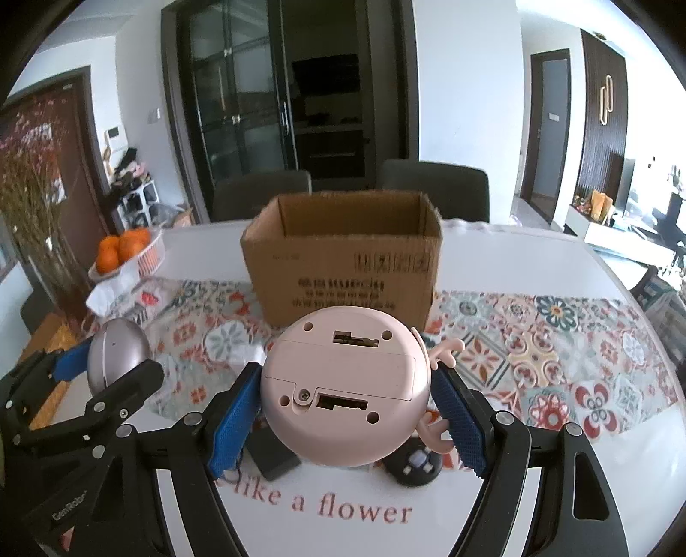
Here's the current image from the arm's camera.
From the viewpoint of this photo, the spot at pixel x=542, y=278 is 0.438 meters away.
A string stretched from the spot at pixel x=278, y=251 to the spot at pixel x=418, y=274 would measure 0.157 meters.
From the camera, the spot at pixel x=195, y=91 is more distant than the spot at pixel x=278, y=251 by 0.864 meters.
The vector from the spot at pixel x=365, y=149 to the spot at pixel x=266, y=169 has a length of 0.661 meters.
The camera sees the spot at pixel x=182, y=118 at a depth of 1.240 meters.
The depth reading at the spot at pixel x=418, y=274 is 0.284 meters.
